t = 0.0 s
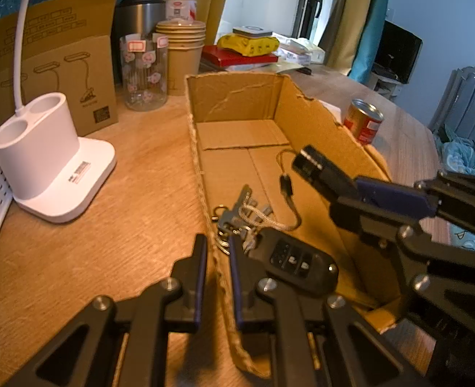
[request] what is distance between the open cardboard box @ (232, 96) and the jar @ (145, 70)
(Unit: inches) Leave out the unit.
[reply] 4.5
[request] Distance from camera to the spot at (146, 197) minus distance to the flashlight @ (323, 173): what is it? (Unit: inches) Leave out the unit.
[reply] 2.2
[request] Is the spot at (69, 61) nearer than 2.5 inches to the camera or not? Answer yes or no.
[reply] no
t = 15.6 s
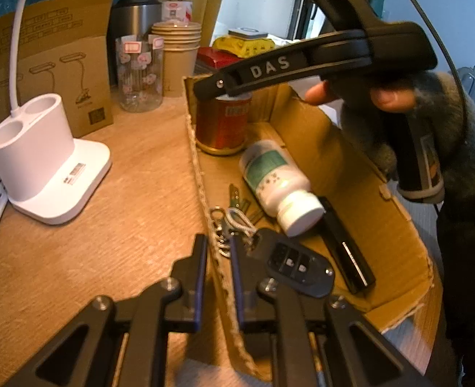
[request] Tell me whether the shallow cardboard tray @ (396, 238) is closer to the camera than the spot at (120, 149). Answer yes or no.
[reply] yes
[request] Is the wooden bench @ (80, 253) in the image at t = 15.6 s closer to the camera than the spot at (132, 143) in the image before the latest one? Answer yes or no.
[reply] yes
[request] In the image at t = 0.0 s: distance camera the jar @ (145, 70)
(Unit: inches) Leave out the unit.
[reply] 9.0
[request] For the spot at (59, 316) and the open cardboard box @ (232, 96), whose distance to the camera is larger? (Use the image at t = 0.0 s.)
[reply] open cardboard box @ (232, 96)
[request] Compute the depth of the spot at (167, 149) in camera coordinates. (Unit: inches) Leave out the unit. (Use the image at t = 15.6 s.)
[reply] 8.9
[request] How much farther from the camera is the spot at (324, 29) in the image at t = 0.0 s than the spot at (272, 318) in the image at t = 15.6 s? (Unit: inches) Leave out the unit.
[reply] 32.6
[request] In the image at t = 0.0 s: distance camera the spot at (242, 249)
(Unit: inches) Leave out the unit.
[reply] 4.2
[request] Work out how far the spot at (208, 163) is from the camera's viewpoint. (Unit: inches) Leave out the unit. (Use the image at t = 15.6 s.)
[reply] 8.6
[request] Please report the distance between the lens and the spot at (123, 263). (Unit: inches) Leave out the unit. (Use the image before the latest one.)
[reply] 5.4
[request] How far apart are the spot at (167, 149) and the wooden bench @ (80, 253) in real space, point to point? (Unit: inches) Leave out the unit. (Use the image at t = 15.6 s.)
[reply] 5.5
